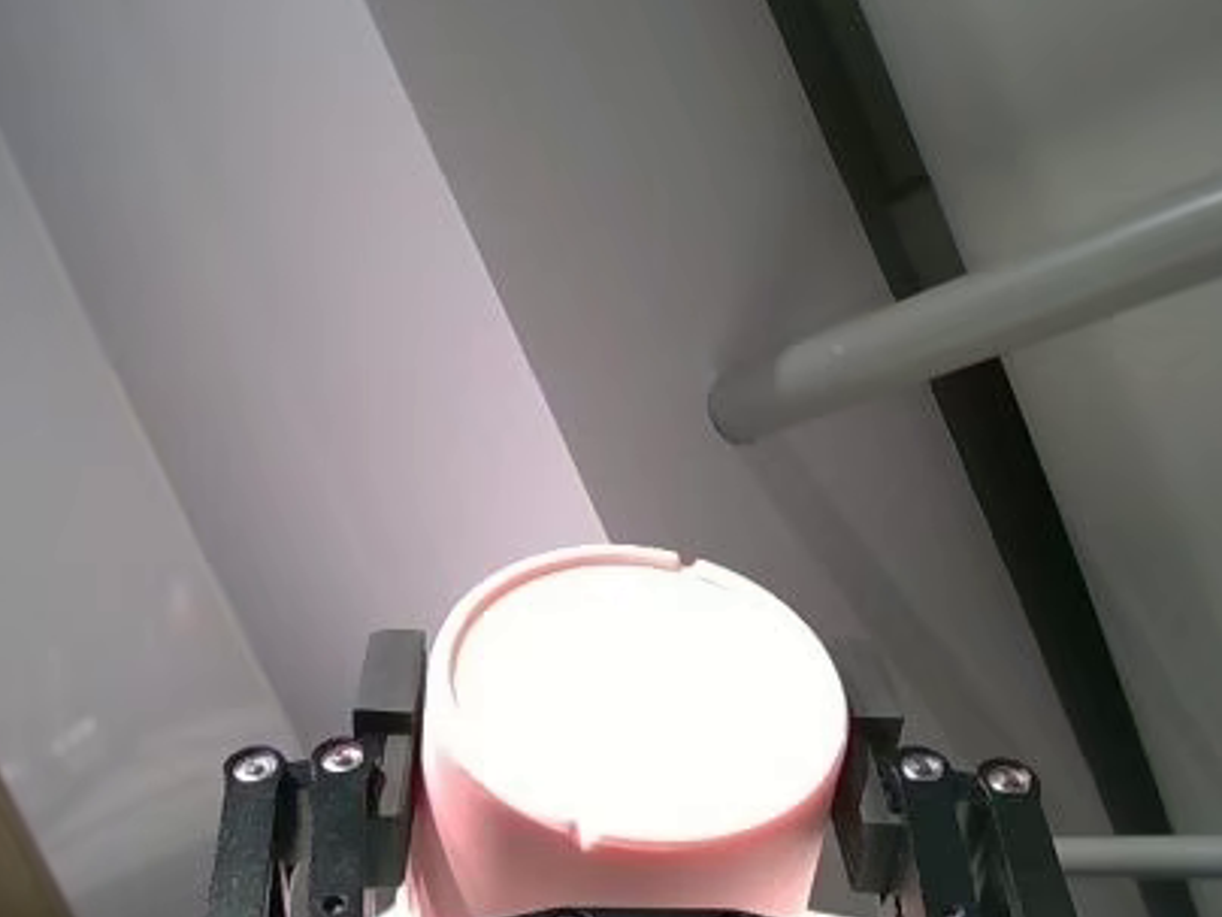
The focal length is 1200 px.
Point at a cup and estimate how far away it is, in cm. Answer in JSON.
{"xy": [633, 697], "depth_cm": 15.2}
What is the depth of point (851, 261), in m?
0.889
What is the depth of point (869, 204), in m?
0.917
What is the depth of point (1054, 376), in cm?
84.2
